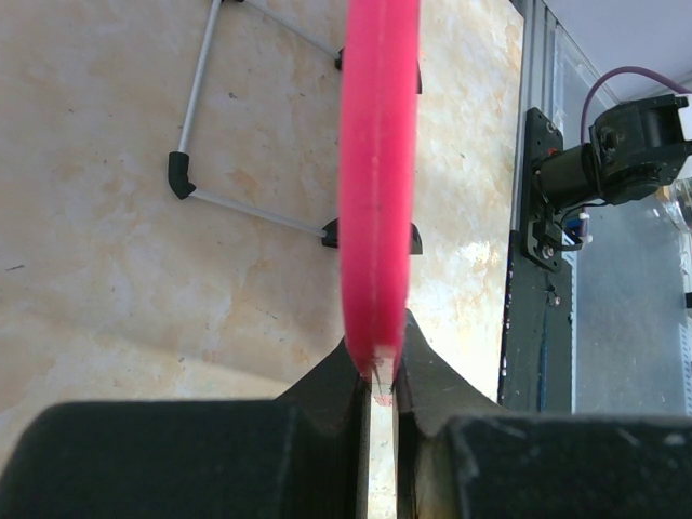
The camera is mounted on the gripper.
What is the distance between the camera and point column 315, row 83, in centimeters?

Its depth is about 34.8 centimeters.

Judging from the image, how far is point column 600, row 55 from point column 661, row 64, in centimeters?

My estimate is 9.5 centimeters.

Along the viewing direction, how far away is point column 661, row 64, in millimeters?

It's 687 millimeters away.

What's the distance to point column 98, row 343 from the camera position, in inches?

It's about 9.1 inches away.

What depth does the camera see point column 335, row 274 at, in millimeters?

Close to 325 millimeters.

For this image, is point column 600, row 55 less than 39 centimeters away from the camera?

nope

